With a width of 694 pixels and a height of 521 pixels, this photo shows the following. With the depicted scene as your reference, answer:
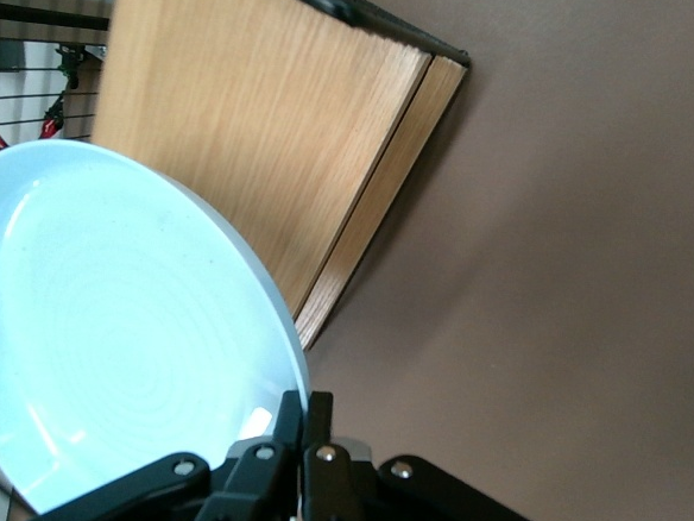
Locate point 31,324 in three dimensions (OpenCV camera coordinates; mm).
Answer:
(-145, 29, 207)

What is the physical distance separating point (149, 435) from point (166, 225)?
0.344ft

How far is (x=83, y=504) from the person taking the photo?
9.8 cm

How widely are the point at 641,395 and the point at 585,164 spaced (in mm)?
191

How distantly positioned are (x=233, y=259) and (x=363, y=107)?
0.091 metres

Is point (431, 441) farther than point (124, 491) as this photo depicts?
Yes

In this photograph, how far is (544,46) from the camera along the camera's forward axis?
30.5 centimetres

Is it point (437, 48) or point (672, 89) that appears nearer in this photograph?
point (437, 48)

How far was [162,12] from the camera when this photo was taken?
0.214 metres

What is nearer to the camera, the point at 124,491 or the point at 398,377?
the point at 124,491

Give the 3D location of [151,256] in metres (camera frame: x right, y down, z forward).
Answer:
(-0.073, -0.002, 0.171)

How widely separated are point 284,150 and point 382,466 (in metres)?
0.151

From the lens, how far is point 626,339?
354mm

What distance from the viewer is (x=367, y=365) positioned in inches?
17.63

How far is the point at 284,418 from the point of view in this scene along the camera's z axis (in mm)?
139

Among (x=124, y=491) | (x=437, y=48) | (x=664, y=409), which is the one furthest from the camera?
(x=664, y=409)

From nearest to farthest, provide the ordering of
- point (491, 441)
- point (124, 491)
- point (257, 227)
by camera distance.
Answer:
point (124, 491)
point (257, 227)
point (491, 441)

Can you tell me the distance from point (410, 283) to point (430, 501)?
1.001 feet

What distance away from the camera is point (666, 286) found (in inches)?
13.03

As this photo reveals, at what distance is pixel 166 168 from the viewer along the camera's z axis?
0.246 metres

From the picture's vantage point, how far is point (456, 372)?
0.416 metres

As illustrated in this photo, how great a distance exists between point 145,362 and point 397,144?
0.224 metres

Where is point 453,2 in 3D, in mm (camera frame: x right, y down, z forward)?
(73, -178, 314)
